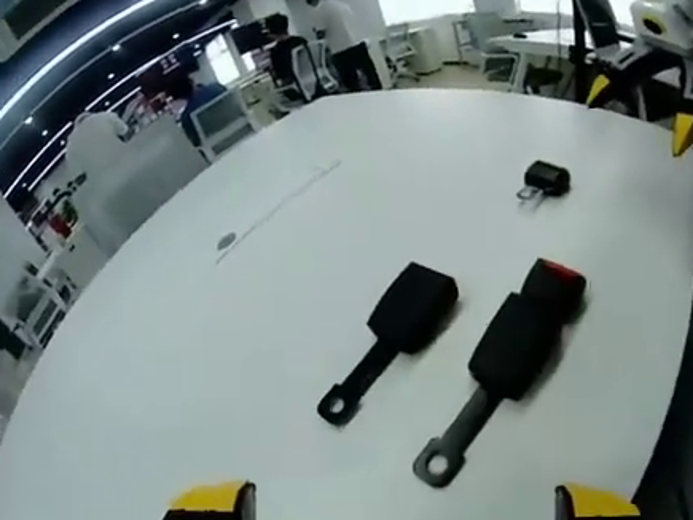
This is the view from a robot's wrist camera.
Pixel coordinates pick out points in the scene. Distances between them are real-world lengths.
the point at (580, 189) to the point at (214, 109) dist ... 235cm
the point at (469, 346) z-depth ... 26cm
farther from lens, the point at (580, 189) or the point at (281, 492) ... the point at (580, 189)
